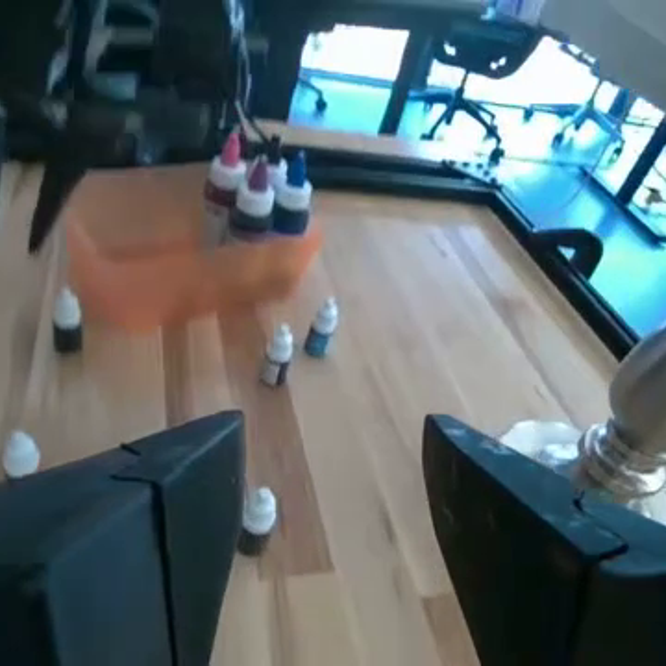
What direction, left or right, puts the gripper in line with the orange tray at (152,280)?
For the orange tray at (152,280), it's left.
